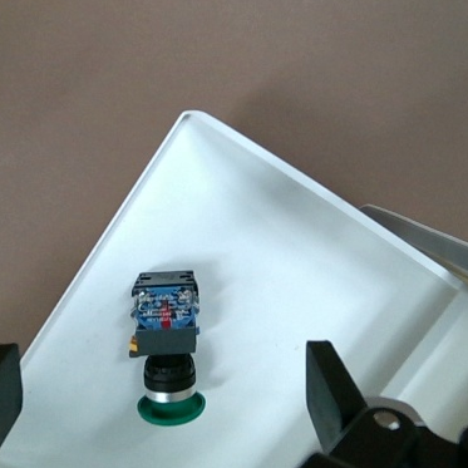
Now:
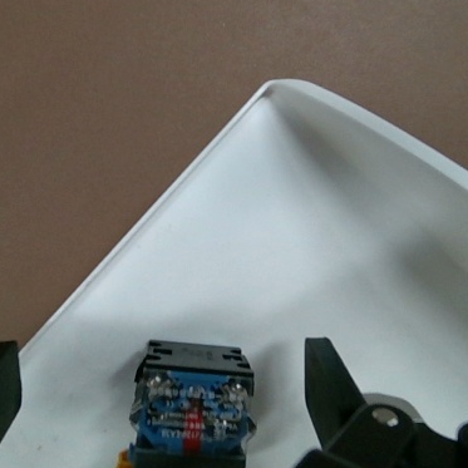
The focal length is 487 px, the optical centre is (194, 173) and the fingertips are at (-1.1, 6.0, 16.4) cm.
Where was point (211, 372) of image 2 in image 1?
[171, 285]
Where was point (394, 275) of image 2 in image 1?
[272, 208]
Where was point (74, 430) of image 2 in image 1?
[105, 329]
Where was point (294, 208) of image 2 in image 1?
[212, 183]
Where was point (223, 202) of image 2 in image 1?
[169, 186]
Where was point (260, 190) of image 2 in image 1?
[190, 175]
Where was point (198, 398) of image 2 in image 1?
[165, 300]
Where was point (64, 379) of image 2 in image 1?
[94, 302]
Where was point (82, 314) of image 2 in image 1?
[98, 264]
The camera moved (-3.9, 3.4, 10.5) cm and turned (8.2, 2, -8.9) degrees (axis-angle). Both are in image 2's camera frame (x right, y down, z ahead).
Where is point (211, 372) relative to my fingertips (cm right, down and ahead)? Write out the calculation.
Match in image 1: (171, 285)
Lens distortion: small
Corrected for the turn = (171, 285) rotated by (-8.2, -2, 8.9) degrees = (129, 355)
Parallax in x = 129 − 211 = -82 px
Pixels from centre = 129 − 194 = -65 px
Depth = (focal length × move right − pixels from centre × move ahead) / parallax = (487 × (-3.9) − (-65) × 10.5) / (-82) = (-1899.3 − (-682.5)) / (-82) = -1216.8 / (-82) = 14.8 cm
Right of the camera = (x − centre x) × depth / focal length = (211 − 194) × 14.8 / 487 = 0.5 cm
Down from the camera = (y − centre y) × depth / focal length = (372 − 173) × 14.8 / 487 = 6.0 cm
Offset = (right, down, depth) − fingertips = (0.5, 6.0, 14.8) − (-1.1, 6.0, 16.4) = (1.6, 0.0, -1.6) cm
Is that point where the fingertips would close? yes
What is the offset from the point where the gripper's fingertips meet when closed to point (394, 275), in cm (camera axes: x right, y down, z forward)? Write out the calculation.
Match in image 1: (272, 208)
Lens distortion: small
Corrected for the turn = (272, 208) rotated by (-8.2, -2, 8.9) degrees = (244, 289)
Parallax in x = 244 − 394 = -150 px
Pixels from centre = 244 − 194 = 50 px
Depth = (focal length × move right − pixels from centre × move ahead) / parallax = (487 × (-3.9) − 50 × 10.5) / (-150) = (-1899.3 − 525) / (-150) = -2424.3 / (-150) = 16.2 cm
Right of the camera = (x − centre x) × depth / focal length = (394 − 194) × 16.2 / 487 = 6.7 cm
Down from the camera = (y − centre y) × depth / focal length = (275 − 173) × 16.2 / 487 = 3.4 cm
Offset = (right, down, depth) − fingertips = (6.7, 3.4, 16.2) − (-1.1, 6.0, 16.4) = (7.8, -2.6, -0.2) cm
Is that point where the fingertips would close? no
